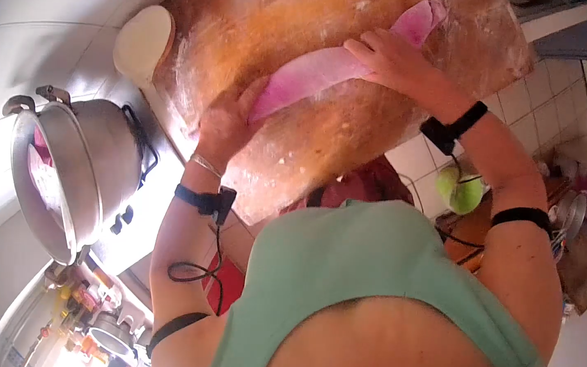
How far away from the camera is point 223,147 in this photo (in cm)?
40.9

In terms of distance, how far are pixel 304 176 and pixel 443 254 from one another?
34.7cm

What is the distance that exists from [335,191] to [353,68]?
247mm

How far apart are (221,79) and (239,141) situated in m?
0.167

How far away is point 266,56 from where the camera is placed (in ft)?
1.502

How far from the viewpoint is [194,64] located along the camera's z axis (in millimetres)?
475

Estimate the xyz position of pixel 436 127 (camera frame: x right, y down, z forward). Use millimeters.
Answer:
(240, -96, 370)

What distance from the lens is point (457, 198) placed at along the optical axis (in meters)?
1.383

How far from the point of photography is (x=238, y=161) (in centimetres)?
54.2

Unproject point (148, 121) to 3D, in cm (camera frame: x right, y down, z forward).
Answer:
(-38.4, -15.8, 57.1)

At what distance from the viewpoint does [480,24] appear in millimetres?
366

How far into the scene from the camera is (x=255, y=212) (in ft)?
1.917

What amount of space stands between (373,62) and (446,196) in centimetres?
132.2

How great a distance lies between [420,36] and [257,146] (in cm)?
39.5

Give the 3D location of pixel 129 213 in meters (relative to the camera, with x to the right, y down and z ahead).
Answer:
(-0.536, 0.094, 0.686)

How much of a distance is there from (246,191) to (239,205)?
44 millimetres

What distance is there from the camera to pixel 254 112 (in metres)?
0.428

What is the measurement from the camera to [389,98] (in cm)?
46.3
